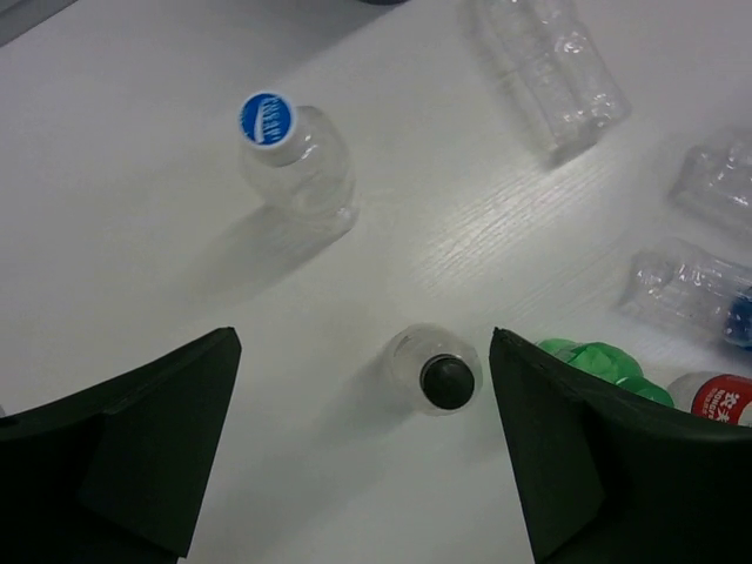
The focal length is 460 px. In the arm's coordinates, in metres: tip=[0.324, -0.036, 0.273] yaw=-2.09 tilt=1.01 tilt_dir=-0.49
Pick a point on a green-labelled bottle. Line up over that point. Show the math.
Green-labelled bottle: pixel (604, 361)
Going straight down, the gripper lands at: (384, 342)
Offset right in the picture ≈ 0.150 m
Offset up in the picture ≈ -0.015 m
Picture right, in the arm's axes = (cos(yaw), sin(yaw)) = (cos(-2.09), sin(-2.09)) = (-0.496, -0.868)
Picture up, in the arm's axes = (-sin(yaw), cos(yaw)) = (0.868, -0.496)
Move = offset right * picture right + offset up * picture up = 0.150 * (-0.496, -0.868) + (-0.015) * (0.868, -0.496) = (-0.087, -0.123) m
Goal = tip + move = (0.324, -0.036) + (-0.087, -0.123) = (0.237, -0.159) m
Length of the move = sqrt((-0.087)^2 + (-0.123)^2) = 0.151 m
Lined up before the move (within 0.02 m)? 0.151 >= 0.02, so no
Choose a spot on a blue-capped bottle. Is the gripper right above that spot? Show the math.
Blue-capped bottle: pixel (294, 153)
Going straight down, the gripper lands at: (384, 342)
Offset right in the picture ≈ -0.038 m
Offset up in the picture ≈ 0.091 m
Picture right, in the arm's axes = (cos(yaw), sin(yaw)) = (cos(-2.09), sin(-2.09)) = (-0.496, -0.868)
Picture up, in the arm's axes = (-sin(yaw), cos(yaw)) = (0.868, -0.496)
Move = offset right * picture right + offset up * picture up = -0.038 * (-0.496, -0.868) + 0.091 * (0.868, -0.496) = (0.098, -0.012) m
Goal = tip + move = (0.324, -0.036) + (0.098, -0.012) = (0.422, -0.048) m
Length of the move = sqrt(0.098^2 + (-0.012)^2) = 0.099 m
Lined up (within 0.02 m)? 0.099 >= 0.02, so no
